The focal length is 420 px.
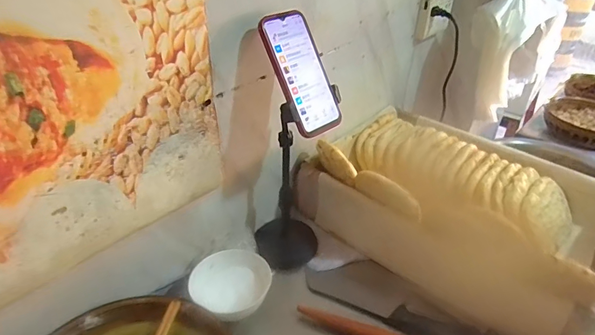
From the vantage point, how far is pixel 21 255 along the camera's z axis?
448 mm

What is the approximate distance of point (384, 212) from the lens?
26.74 inches

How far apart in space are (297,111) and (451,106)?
68.2cm

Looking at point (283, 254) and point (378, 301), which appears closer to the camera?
point (378, 301)

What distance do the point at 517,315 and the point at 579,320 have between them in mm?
74

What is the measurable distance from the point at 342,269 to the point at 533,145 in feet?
2.360

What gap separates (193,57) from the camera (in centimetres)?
51.3

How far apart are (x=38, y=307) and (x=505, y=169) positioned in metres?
0.762

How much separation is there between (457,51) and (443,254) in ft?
2.044

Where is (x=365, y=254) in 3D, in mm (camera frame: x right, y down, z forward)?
(119, 153, 740)

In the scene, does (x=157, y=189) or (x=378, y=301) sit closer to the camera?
(x=157, y=189)

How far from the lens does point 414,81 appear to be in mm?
1011

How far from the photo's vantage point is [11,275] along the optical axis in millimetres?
452

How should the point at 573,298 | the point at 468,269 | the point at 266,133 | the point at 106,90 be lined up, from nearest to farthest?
the point at 106,90 < the point at 573,298 < the point at 468,269 < the point at 266,133

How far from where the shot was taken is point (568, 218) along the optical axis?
76.1 centimetres

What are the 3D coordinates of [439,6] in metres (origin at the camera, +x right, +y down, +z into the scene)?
(0.315, -0.357, 0.932)

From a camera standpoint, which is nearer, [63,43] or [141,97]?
[63,43]

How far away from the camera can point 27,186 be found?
0.422 meters

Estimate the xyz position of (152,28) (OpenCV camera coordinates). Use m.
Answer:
(-0.154, -0.148, 0.457)

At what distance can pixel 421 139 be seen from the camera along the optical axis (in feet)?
2.747

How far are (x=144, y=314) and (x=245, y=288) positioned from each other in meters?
0.148

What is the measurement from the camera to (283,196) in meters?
0.701

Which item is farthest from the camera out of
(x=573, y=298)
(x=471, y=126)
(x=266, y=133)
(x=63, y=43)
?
(x=471, y=126)
